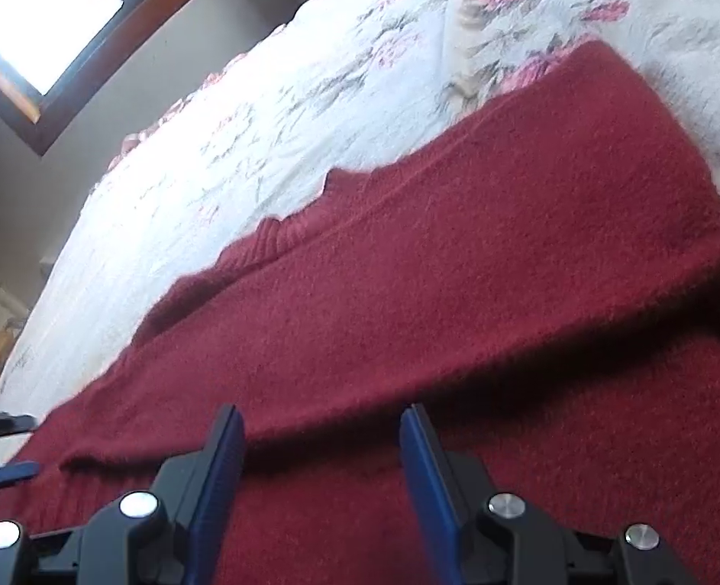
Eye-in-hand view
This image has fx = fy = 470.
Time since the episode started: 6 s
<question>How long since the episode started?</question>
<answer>It has been 6 seconds since the episode started.</answer>
<question>Camera distance of the point at (513, 486)?</question>
<answer>0.117 m</answer>
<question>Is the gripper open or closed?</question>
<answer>Open</answer>
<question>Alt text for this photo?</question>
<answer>Folded garment on a floral bedspread</answer>
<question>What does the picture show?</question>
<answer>A dark red knitted garment lies partly folded on a white floral cover, with gripper fingers in front of it and part of a window in the corner.</answer>
